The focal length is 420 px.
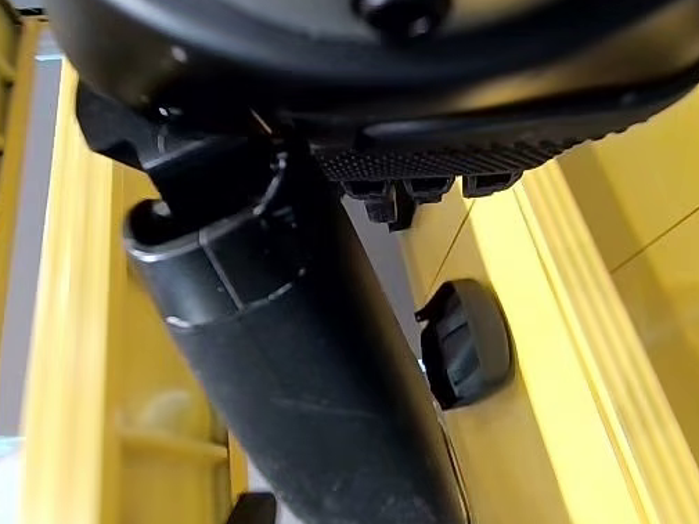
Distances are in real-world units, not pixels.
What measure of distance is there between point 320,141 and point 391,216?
81 mm

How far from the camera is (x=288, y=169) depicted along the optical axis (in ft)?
0.194

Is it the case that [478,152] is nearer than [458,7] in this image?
No

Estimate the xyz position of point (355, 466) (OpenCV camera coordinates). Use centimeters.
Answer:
(0.1, 3.9, 7.7)

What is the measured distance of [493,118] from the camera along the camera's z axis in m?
0.055

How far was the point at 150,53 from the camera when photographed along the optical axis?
0.163ft

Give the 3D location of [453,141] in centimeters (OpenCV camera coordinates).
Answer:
(1.5, -1.7, 6.0)

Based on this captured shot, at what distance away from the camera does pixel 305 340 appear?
0.220ft

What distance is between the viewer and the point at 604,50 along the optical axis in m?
0.048

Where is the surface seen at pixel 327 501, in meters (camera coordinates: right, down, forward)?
(-0.004, 0.046, 0.078)

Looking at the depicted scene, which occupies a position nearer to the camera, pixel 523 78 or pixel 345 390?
pixel 523 78

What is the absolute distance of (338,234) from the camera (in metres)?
0.069

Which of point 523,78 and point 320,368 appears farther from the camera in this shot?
point 320,368

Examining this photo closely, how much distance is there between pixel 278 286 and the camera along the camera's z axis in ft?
0.207

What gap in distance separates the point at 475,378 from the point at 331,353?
39.3 cm

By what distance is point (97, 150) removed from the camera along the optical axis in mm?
65

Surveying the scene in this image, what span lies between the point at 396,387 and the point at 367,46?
5.8cm

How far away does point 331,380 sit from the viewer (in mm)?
70

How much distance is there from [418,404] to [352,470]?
0.061ft

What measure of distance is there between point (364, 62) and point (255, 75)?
12mm

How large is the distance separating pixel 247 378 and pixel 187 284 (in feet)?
0.059
